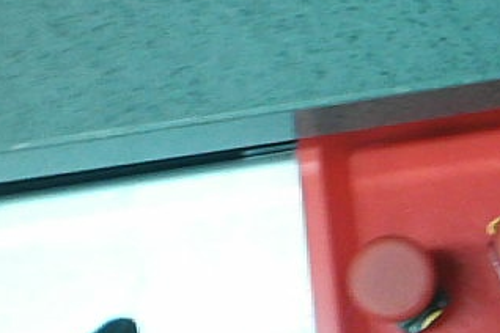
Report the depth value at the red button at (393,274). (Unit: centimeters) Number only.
32.7

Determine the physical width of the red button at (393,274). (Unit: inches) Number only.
1.5

